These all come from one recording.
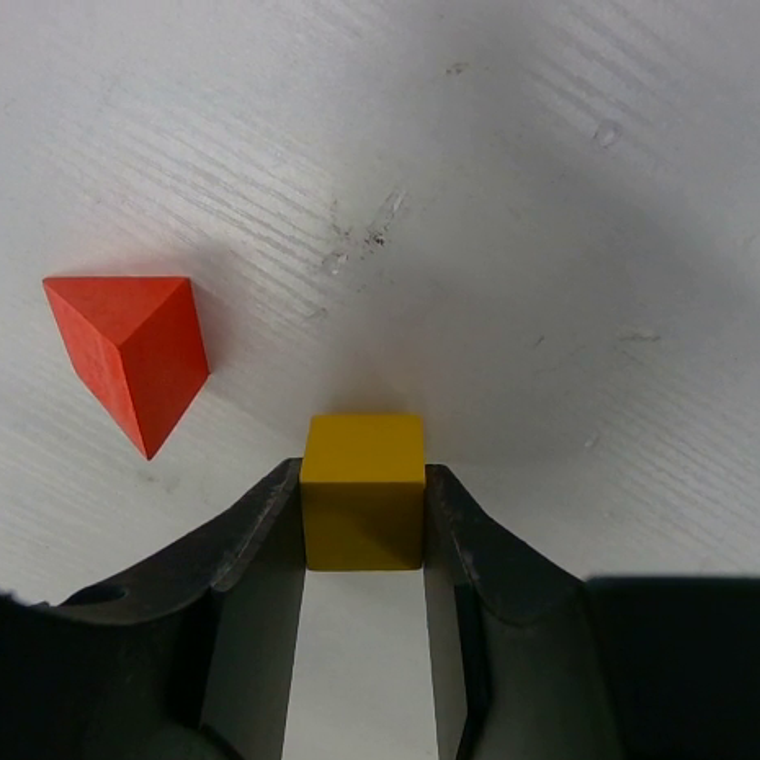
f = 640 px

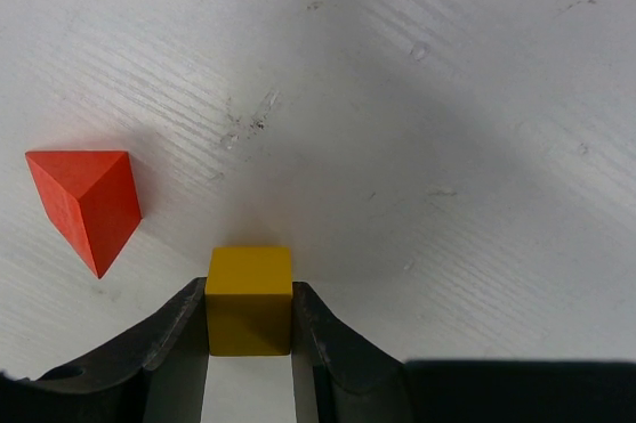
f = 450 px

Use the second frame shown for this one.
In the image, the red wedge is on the left.
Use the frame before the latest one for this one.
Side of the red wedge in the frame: left.
